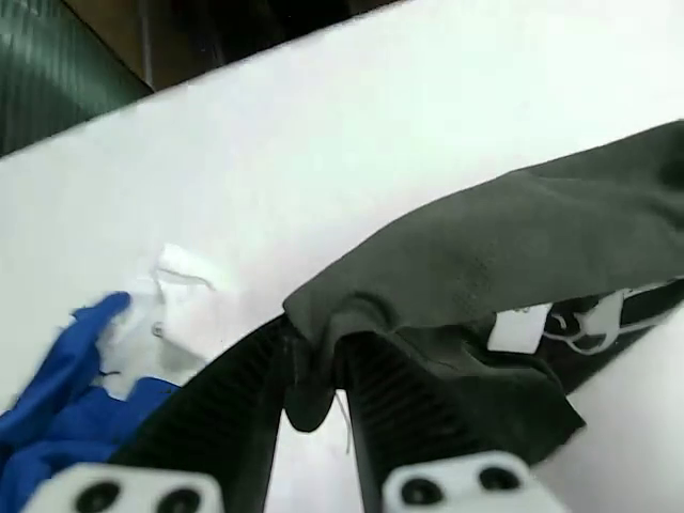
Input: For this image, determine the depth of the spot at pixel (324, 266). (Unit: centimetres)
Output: 39.1 centimetres
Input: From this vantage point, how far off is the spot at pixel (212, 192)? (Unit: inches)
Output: 17.7 inches
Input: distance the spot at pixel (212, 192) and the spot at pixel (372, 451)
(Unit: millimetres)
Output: 396 millimetres
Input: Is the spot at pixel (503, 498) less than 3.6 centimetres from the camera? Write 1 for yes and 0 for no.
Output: 0
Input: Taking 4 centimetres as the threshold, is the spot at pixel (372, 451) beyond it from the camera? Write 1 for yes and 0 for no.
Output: 1
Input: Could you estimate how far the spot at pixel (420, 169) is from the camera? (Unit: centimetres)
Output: 40.2 centimetres
